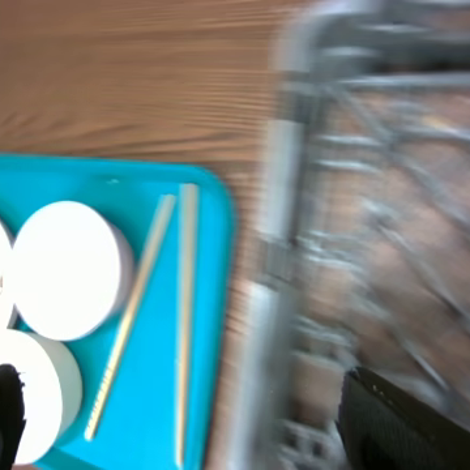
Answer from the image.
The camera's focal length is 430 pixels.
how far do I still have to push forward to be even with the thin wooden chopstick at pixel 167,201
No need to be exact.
Around 29 cm.

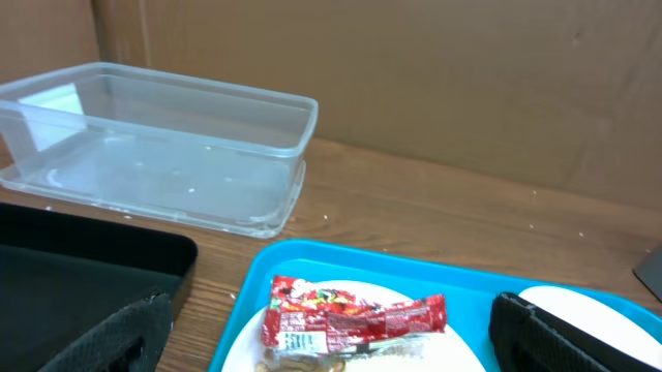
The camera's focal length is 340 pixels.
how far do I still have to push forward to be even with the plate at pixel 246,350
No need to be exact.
Around 9 cm.

